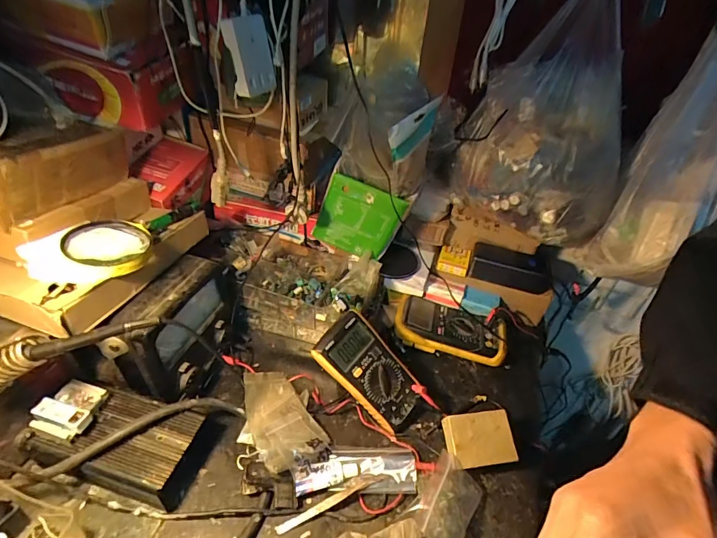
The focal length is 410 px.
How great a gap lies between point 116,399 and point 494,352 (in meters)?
0.559

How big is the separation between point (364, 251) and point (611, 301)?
55.3 centimetres

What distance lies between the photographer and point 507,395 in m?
0.649

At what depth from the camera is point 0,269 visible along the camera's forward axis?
1.513 feet

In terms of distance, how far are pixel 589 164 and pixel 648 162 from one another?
8.8 cm

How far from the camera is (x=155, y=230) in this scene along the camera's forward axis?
0.543 m

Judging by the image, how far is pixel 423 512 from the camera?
47.9 centimetres

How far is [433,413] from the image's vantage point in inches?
23.84

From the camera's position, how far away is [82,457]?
0.468m

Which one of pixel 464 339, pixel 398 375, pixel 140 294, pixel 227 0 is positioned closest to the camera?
pixel 227 0

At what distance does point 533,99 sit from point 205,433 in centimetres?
63.9

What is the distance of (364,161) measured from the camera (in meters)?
0.569

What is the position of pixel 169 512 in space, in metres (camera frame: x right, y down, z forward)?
(-0.230, 0.297, 0.499)

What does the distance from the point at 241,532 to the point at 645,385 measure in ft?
1.470

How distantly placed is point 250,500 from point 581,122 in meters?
0.630

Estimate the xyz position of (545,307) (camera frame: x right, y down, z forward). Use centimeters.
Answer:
(33.6, 6.9, 73.3)

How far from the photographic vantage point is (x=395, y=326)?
27.94 inches

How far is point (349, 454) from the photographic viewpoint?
549 millimetres

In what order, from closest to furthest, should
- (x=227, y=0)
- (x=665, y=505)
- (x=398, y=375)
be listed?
(x=665, y=505) < (x=227, y=0) < (x=398, y=375)

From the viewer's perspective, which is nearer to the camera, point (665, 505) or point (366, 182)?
point (665, 505)

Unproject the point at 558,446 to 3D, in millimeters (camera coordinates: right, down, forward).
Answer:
(571, 508, 1167)

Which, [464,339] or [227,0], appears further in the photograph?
[464,339]

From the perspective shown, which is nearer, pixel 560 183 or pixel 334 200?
pixel 560 183
